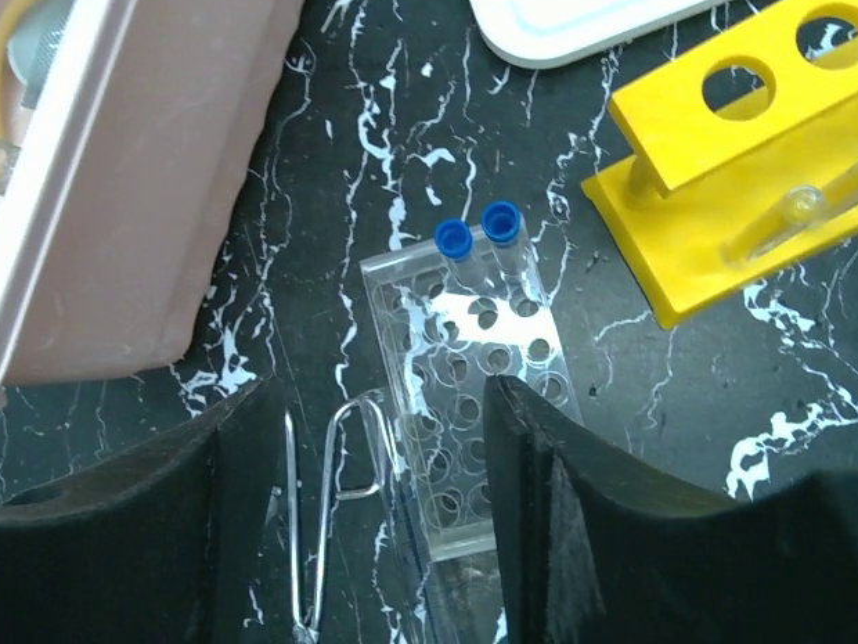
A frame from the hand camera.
If the arm slides the yellow rubber tube seen at (0, 35) to the right in the image, does that move it away from or toward the blue-capped test tube seen at (468, 276)?
toward
If the image is cropped to the columns between its left edge and the blue-capped test tube seen at (468, 276)'s center, is the yellow rubber tube seen at (0, 35)'s center inside the crop?
yes
Which of the blue-capped test tube seen at (468, 276) or the yellow rubber tube seen at (0, 35) sits with a smaller gap to the image's upper border?
the yellow rubber tube
